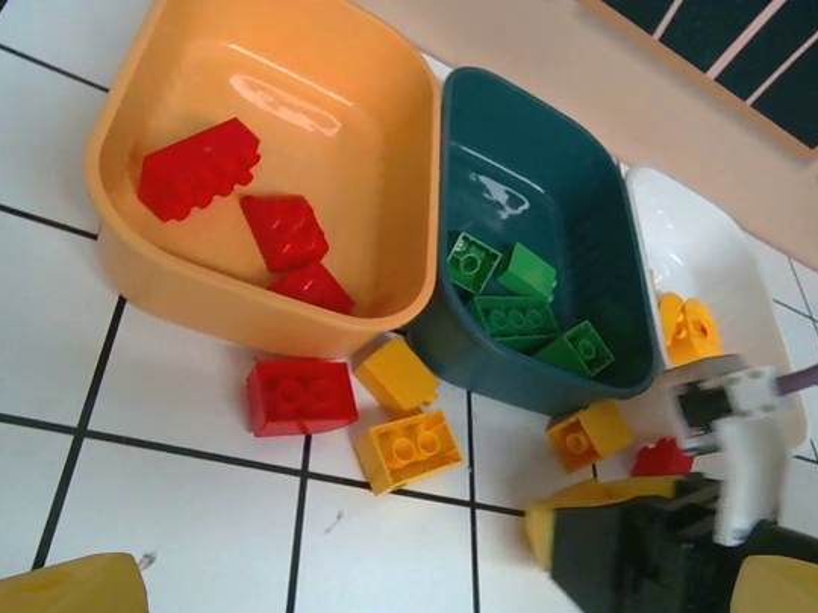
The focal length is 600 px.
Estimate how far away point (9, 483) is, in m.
0.230
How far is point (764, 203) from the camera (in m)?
0.680
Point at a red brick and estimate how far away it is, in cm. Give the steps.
Location: (300, 397)
Opposite edges: (246, 396), (353, 396)
Span in the image = 353 - 246 = 107 px
Actual span: about 5.2 cm
Depth = focal length * actual span / span in the image = 600 * 5.2 / 107 = 29.2 cm
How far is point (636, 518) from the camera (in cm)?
26.6
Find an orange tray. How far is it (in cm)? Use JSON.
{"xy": [403, 182], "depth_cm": 37.7}
